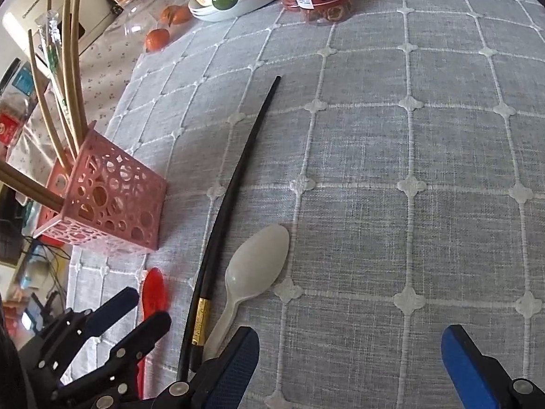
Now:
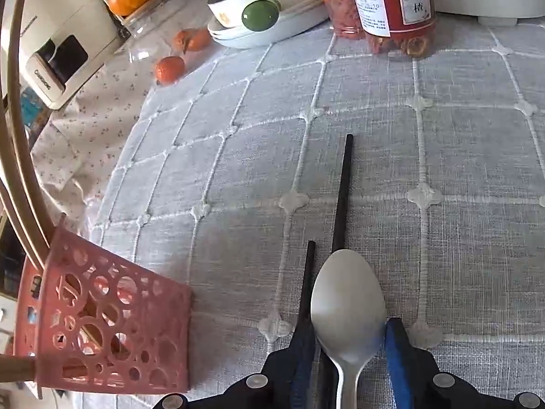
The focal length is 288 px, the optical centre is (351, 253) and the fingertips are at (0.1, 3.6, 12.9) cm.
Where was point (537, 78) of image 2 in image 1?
[428, 27]
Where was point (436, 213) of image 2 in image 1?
[321, 115]
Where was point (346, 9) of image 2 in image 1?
out of view
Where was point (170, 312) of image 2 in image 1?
[151, 194]
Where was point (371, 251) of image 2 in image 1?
[278, 140]
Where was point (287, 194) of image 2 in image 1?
[233, 114]
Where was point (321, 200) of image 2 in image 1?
[253, 115]
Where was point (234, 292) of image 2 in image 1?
[193, 177]
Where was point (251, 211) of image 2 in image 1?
[210, 127]
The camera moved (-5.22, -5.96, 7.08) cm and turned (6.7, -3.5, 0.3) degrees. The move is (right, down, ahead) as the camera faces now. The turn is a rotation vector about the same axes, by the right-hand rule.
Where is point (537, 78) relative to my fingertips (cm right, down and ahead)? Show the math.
In image 1: (428, 27)
Lens distortion: too large to triangulate
Depth by eye ≈ 14.8 cm
Right of the camera ≈ 13.6 cm
Down from the camera ≈ -12.8 cm
Offset = (right, down, depth) − fingertips = (13.6, -12.8, 14.8) − (0.1, 3.6, 12.9) = (13.5, -16.4, 1.9) cm
Is that point where the fingertips would close? no
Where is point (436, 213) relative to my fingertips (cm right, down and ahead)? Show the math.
In image 1: (321, 115)
Lens distortion: noticeable, but triangulation still works here
Corrected for the turn = (321, 115) rotated by (-6.7, 3.5, -0.3) degrees = (339, 155)
Disparity in x = 339 − 436 = -97 px
Pixels from centre = 339 − 351 = -12 px
Depth = (focal length × move right − pixels from centre × move ahead) / disparity = (288 × (-5.22) − (-12) × 7.08) / (-97) = (-1503.36 − (-84.96)) / (-97) = -1418.4 / (-97) = 14.6 cm
Right of the camera = (x − centre x) × depth / focal length = (436 − 351) × 14.6 / 288 = 4.3 cm
Down from the camera = (y − centre y) × depth / focal length = (213 − 253) × 14.6 / 288 = -2.0 cm
Offset = (right, down, depth) − fingertips = (4.3, -2.0, 14.6) − (0.1, 3.6, 12.9) = (4.2, -5.6, 1.7) cm
Is that point where the fingertips would close? no
